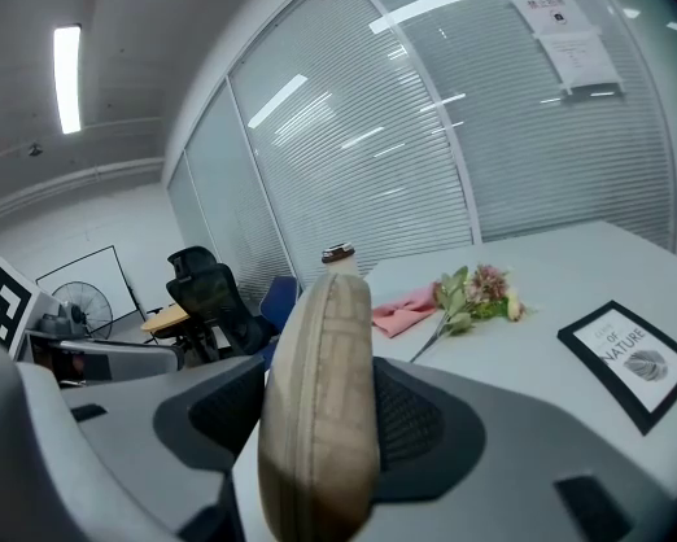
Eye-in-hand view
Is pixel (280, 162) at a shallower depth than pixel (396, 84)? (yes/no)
No
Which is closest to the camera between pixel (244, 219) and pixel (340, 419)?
Pixel (340, 419)
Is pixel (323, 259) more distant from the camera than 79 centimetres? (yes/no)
No
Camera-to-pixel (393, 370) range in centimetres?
8.5 centimetres
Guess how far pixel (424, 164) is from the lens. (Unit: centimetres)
70.3 centimetres
